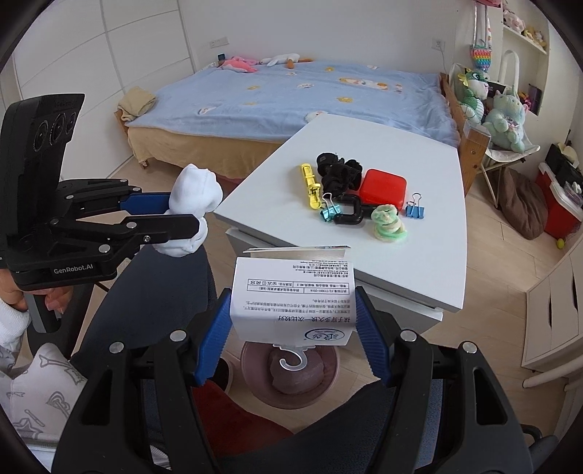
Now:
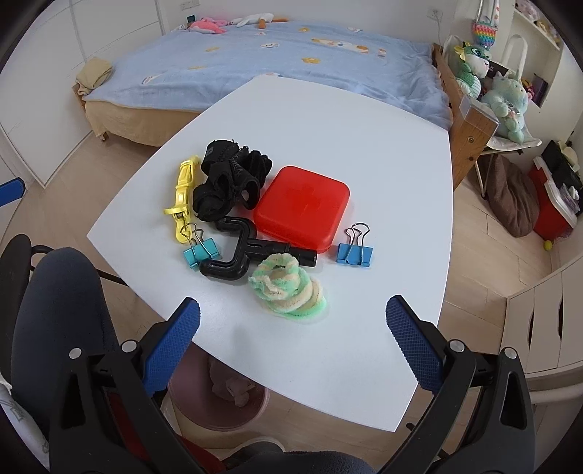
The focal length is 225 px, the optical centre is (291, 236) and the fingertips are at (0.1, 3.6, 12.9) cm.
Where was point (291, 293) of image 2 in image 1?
[394, 219]
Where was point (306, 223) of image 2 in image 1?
[388, 195]
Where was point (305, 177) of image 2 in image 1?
[382, 174]
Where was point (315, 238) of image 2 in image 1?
[395, 201]
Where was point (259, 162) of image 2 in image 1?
[357, 165]
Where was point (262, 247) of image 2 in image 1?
[369, 206]
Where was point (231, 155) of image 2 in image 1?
[337, 161]
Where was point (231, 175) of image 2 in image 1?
[347, 169]
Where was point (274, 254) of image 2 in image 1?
[380, 205]
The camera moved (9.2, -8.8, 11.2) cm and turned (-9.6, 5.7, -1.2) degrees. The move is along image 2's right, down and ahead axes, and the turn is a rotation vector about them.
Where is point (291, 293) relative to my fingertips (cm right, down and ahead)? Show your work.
Same point in image 1: (394, 219)
Lens distortion: small
Without the rotation = (394, 219) rotated by (9.6, -5.7, 1.2) degrees = (371, 184)
Parallax in y = 184 - 293 = -109 px
Pixels from centre = 184 - 236 = -52 px
Depth = (focal length · move down - pixels from centre · move ahead) / parallax = (225 · (-8.8) - (-52) · 11.2) / (-109) = (-1980 - (-582.4)) / (-109) = -1397.6 / (-109) = 12.8 cm
Right of the camera = (x - centre x) · depth / focal length = (291 - 291) · 12.8 / 225 = 0.0 cm
Down from the camera = (y - centre y) · depth / focal length = (293 - 236) · 12.8 / 225 = 3.2 cm
From the fingertips = (right, down, depth) - fingertips = (0.0, 3.2, 12.8) - (0.1, 3.6, 12.9) = (-0.1, -0.4, -0.1) cm
Between the fingers? yes
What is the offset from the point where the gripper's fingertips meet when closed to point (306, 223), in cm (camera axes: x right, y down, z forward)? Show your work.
Same point in image 1: (388, 195)
Lens distortion: too large to triangulate
Depth by eye ≈ 15.7 cm
Right of the camera = (x - centre x) · depth / focal length = (306 - 291) · 15.7 / 225 = 1.0 cm
Down from the camera = (y - centre y) · depth / focal length = (223 - 236) · 15.7 / 225 = -0.9 cm
From the fingertips = (right, down, depth) - fingertips = (1.0, -0.9, 15.7) - (0.1, 3.6, 12.9) = (0.9, -4.5, 2.8) cm
Between the fingers? no
